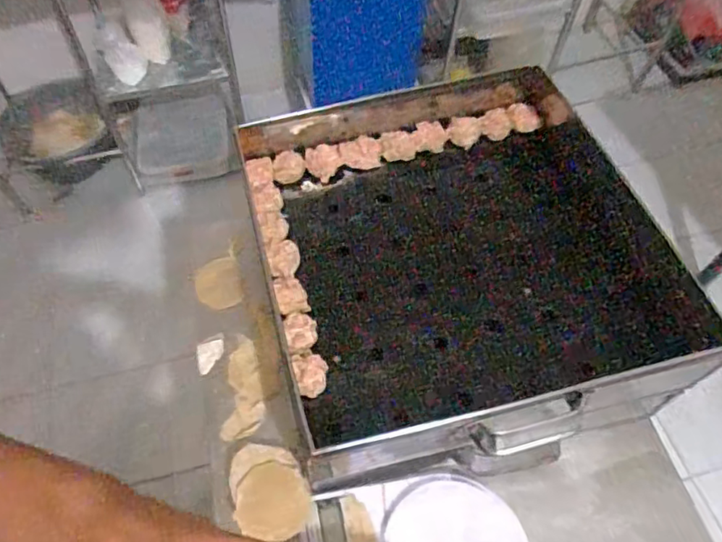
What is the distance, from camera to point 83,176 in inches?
69.06

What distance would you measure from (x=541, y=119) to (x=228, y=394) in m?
0.534

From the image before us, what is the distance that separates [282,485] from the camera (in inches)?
23.73

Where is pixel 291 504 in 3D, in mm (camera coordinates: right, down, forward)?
(-75, 243, 599)

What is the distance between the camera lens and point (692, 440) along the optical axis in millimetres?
1562

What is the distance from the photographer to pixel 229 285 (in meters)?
0.742

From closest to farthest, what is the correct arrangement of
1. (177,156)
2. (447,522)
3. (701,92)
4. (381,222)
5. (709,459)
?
(447,522), (381,222), (709,459), (177,156), (701,92)

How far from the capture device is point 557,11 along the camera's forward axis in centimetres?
180.8

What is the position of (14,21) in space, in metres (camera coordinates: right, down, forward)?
(-0.981, -0.707, 1.495)

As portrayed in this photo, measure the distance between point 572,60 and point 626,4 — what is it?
524 millimetres

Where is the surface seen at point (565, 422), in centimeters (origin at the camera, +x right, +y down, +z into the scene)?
(17.7, 13.1, 52.4)

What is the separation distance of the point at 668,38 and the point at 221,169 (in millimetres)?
1656

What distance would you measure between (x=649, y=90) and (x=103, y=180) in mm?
1935

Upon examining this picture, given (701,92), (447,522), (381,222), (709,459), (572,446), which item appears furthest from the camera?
(701,92)

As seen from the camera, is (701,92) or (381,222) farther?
(701,92)

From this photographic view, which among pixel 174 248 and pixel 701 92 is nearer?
pixel 174 248

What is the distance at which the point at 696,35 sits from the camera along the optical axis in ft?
6.943

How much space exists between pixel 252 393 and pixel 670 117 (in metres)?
1.988

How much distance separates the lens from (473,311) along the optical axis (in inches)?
27.14

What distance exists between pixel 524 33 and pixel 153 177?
1276 mm

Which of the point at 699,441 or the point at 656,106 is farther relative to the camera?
the point at 656,106

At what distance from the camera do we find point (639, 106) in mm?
2120

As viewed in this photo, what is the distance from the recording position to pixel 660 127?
6.838 ft
